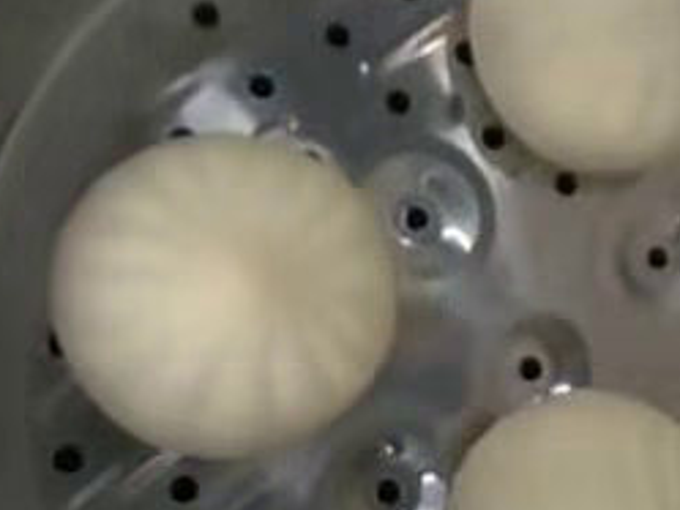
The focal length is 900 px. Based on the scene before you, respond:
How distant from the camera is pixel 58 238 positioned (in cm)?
22.0

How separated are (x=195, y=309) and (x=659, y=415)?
120 millimetres

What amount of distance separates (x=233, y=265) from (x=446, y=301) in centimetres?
6.8

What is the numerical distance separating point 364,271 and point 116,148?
0.07m

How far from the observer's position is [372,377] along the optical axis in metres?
0.22

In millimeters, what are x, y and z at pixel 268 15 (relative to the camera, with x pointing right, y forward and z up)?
(-16, 253, 62)

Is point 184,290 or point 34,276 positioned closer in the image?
point 184,290

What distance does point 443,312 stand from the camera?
9.65 inches

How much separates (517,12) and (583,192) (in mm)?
54

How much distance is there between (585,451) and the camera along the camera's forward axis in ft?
0.72

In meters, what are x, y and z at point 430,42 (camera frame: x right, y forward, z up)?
(0.026, 0.256, 0.058)

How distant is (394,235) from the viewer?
0.25 meters

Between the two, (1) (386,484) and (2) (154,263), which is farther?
(1) (386,484)

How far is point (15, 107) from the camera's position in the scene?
0.23 m

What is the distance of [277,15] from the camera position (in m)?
0.25

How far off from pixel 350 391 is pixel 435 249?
52 millimetres

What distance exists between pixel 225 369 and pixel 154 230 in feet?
0.11

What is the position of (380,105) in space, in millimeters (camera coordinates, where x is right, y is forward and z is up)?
(12, 252, 40)

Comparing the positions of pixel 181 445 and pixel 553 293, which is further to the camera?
pixel 553 293

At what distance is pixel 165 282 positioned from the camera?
20.0 cm

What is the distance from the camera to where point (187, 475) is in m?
0.24
